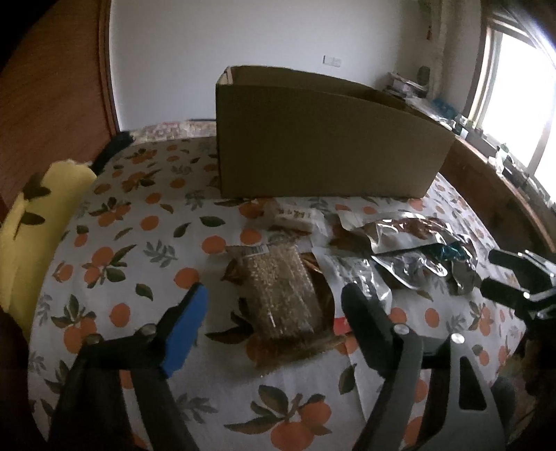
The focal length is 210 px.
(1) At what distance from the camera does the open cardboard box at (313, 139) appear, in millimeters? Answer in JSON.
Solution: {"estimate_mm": 187}
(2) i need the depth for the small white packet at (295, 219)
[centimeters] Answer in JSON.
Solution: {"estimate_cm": 19.9}
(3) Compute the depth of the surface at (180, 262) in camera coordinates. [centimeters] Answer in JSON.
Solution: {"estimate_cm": 16.8}
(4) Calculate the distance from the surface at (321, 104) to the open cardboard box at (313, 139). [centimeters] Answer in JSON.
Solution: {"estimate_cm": 3.7}
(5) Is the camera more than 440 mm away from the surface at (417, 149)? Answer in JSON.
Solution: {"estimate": false}
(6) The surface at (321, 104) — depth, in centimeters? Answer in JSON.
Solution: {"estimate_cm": 15.9}
